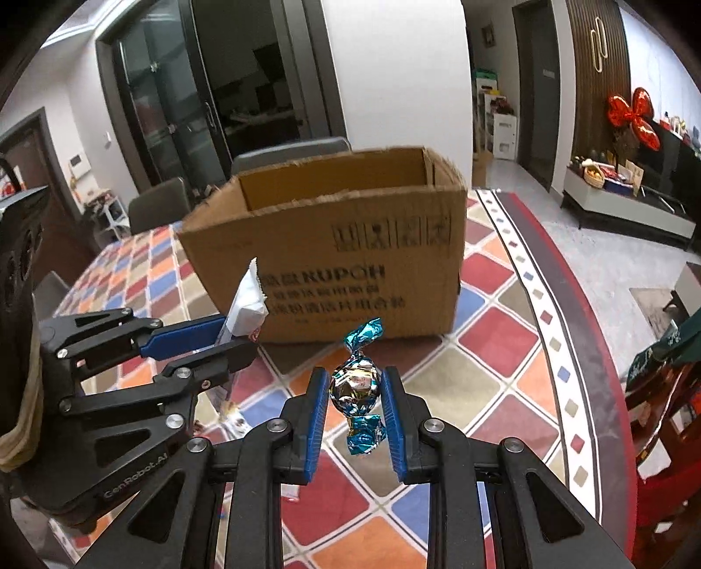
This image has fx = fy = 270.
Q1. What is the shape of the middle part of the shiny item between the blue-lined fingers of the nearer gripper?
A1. It is rounded, like a ball.

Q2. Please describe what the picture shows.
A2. The picture shows two black grippers with blue-lined fingers above a table with a colourful checked covering, on which a cardboard box stands, with the nearer gripper at a shiny wrapped item and rooms of a home in the background.

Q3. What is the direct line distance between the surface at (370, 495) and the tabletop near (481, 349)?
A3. ~0.169 metres

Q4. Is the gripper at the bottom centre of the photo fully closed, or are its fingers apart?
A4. Its fingers are apart, with an item between them.

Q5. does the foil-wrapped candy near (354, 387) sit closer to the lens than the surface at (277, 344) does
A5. yes

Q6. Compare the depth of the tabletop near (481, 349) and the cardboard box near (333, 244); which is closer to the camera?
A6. the cardboard box

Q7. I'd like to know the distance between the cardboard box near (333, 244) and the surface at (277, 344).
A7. ~0.151 metres

